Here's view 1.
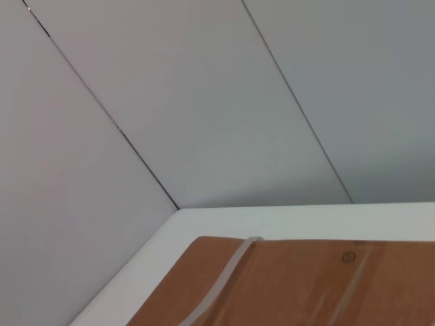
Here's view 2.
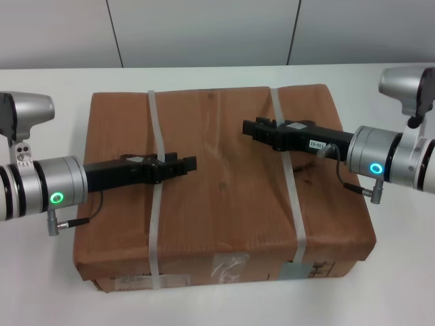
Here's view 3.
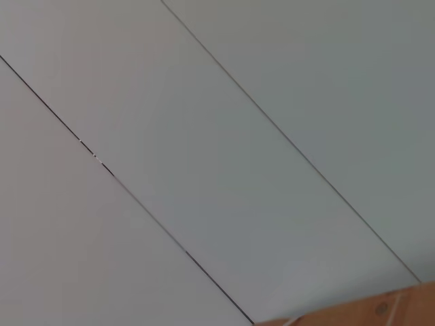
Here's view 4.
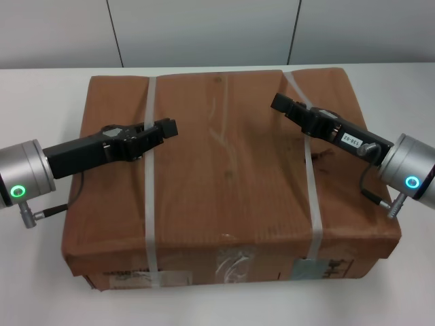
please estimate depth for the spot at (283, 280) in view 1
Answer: 13.0in
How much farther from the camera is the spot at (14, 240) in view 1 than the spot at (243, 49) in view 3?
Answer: 8.0in
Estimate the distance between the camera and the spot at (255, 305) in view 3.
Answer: 27.7in
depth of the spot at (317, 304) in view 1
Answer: 11.4in
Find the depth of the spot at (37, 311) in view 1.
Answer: 32.5in
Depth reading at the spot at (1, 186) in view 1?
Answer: 31.4in
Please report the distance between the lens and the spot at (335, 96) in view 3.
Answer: 23.5in
